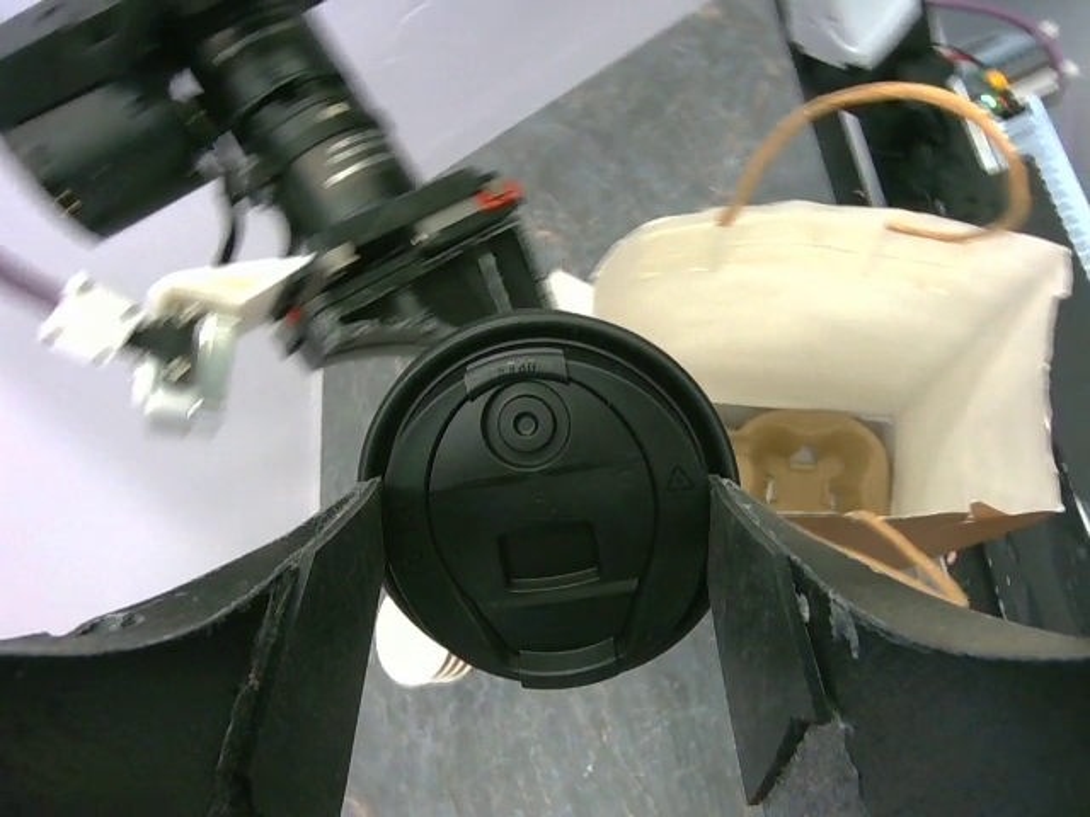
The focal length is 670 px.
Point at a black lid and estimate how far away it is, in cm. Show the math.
Position in the image: (547, 450)
Edge pixels: (503, 676), (580, 316)
Size in pixels = sqrt((580 - 503)^2 + (676 - 316)^2) = 368 px
Physical size ≈ 8.0 cm
Distance from the camera = focal length * physical size / size in pixels = 670 * 8.0 / 368 = 14.6 cm
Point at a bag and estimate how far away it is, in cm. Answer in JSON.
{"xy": [906, 322], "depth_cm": 33.0}
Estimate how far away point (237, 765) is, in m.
0.078
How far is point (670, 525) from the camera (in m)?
0.144
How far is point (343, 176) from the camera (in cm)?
24.8
